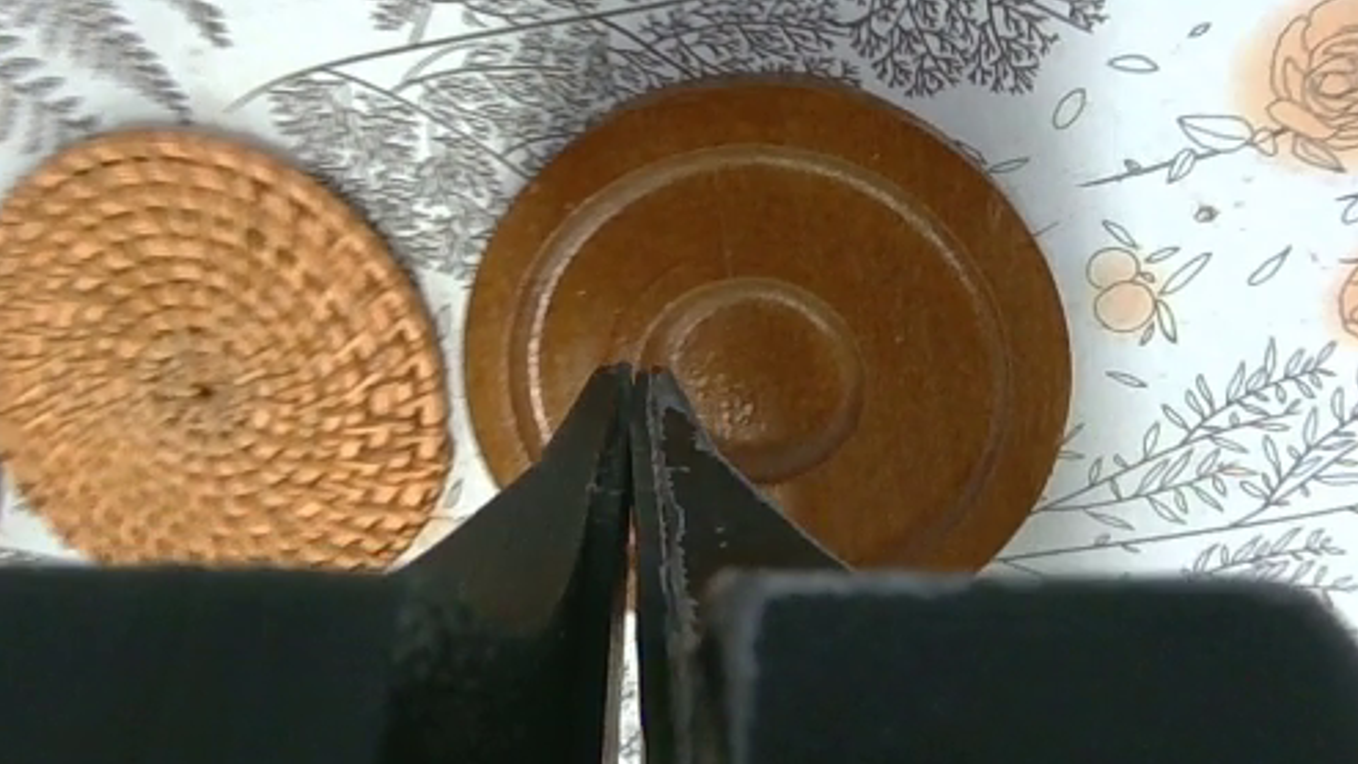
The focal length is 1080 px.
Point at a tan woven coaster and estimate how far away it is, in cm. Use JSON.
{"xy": [204, 358], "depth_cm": 21.7}
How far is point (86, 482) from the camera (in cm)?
23.0
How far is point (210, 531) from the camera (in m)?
0.23
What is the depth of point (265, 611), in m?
0.03
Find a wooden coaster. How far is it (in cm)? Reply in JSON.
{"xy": [784, 243], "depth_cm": 18.8}
